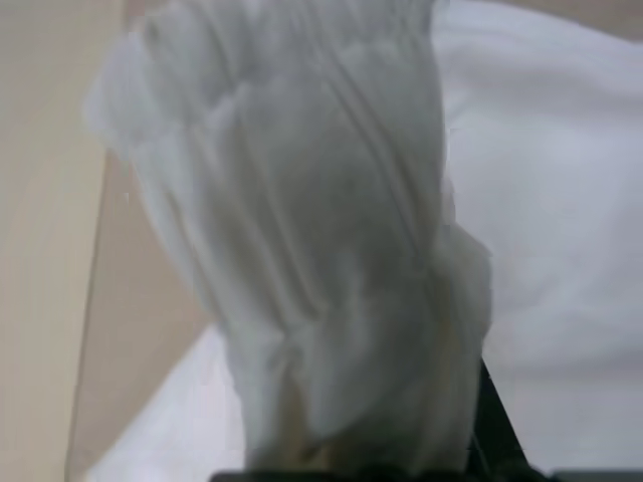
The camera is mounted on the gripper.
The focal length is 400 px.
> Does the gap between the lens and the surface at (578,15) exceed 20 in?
no
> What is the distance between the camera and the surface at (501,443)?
2.8 in, roughly.
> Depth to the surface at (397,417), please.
I'd estimate 2.9 in.
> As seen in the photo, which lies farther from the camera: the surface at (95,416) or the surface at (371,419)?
I think the surface at (95,416).
